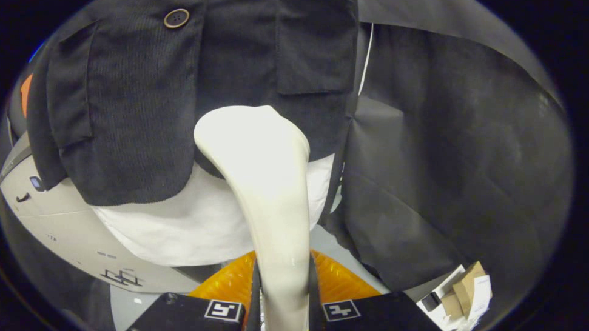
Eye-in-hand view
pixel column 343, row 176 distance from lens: 95.0 cm
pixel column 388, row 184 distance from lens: 71.9 cm
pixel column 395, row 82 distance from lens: 55.4 cm
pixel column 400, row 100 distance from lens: 57.1 cm
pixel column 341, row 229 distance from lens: 103.9 cm
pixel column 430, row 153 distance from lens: 52.1 cm
